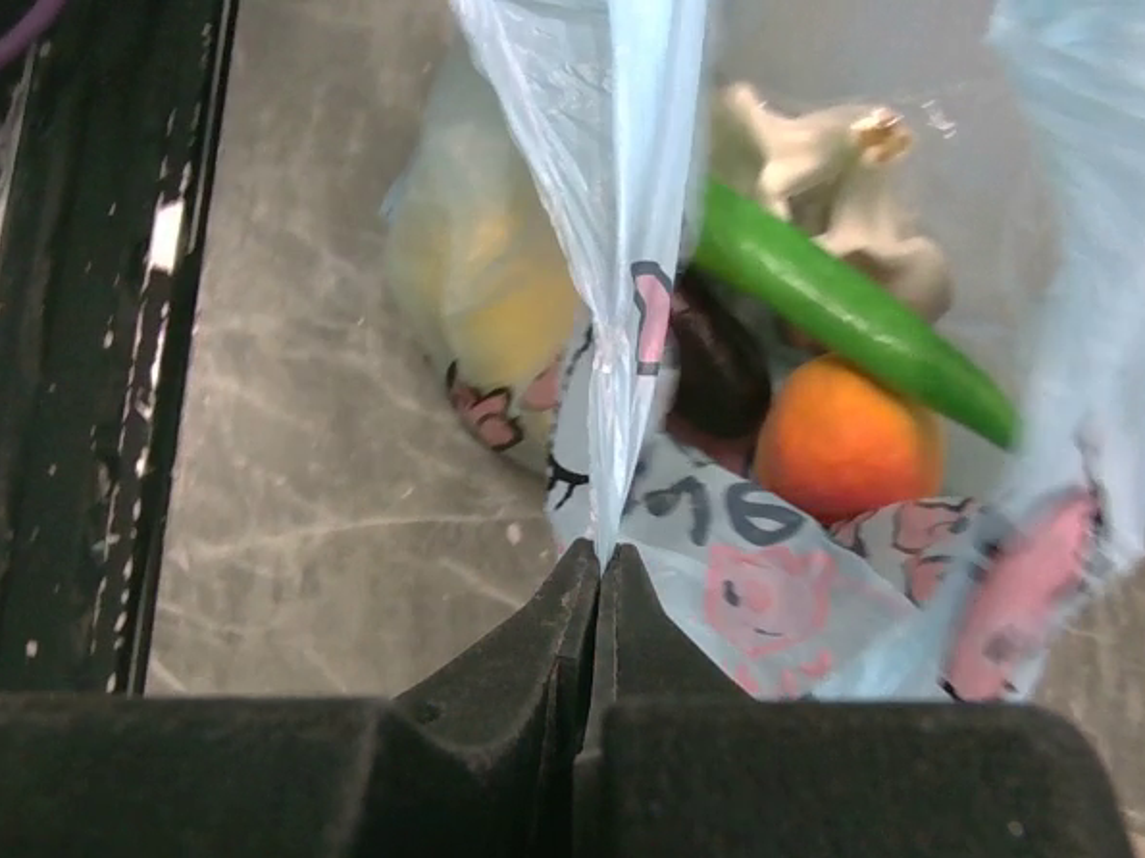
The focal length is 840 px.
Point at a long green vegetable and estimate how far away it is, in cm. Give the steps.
Pixel: (759, 254)
Edge pixels: (835, 353), (879, 285)
Apparent size = sqrt((879 - 835)^2 + (353 - 285)^2) = 81 px
Physical size ≈ 3.1 cm
Distance from the camera = focal length * physical size / apparent size = 840 * 3.1 / 81 = 32.1 cm
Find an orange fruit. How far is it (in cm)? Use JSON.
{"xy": [849, 447], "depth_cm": 31.5}
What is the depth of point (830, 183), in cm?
35.2
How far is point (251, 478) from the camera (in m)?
0.330
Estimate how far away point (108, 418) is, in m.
0.319
